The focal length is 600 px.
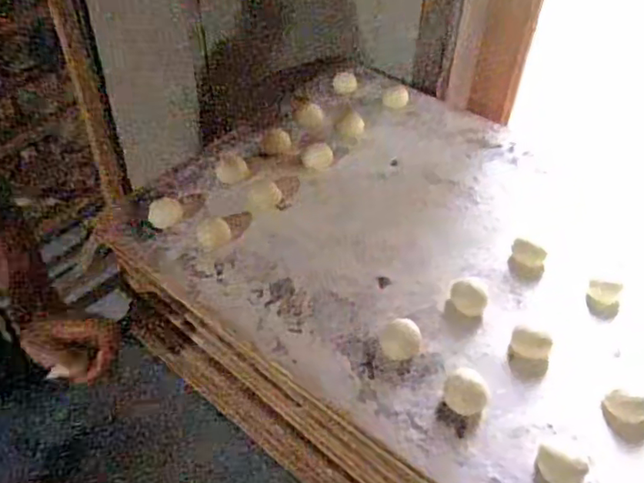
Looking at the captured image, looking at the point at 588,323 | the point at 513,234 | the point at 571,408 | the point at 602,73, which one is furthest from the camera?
the point at 602,73

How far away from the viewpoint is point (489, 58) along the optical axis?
0.789 m

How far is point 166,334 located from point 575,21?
616mm

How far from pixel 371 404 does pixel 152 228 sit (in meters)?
0.284

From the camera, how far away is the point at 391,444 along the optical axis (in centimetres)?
44.9

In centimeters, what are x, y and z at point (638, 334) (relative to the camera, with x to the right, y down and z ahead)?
(27.2, 8.0, 51.7)

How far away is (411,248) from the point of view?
0.585 metres

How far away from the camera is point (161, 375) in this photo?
0.629m

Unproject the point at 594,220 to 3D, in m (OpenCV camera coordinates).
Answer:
(0.283, -0.022, 0.625)

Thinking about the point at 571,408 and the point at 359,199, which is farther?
the point at 359,199

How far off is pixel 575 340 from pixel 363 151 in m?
0.304

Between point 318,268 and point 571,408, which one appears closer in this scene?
point 571,408

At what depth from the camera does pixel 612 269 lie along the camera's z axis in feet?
1.850

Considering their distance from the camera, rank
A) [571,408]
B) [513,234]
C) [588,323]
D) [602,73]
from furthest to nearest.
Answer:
1. [602,73]
2. [513,234]
3. [588,323]
4. [571,408]

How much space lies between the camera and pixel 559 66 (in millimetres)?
782

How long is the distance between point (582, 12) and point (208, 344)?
0.595m

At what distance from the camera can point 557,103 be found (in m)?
0.803

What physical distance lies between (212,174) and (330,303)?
213 mm

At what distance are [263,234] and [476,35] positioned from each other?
1.315 ft

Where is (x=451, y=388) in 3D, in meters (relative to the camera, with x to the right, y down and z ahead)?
(0.100, 0.114, 0.462)

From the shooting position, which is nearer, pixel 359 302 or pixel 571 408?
pixel 571 408

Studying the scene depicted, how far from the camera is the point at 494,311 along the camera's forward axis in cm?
52.4

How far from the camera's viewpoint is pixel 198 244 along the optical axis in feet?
1.920
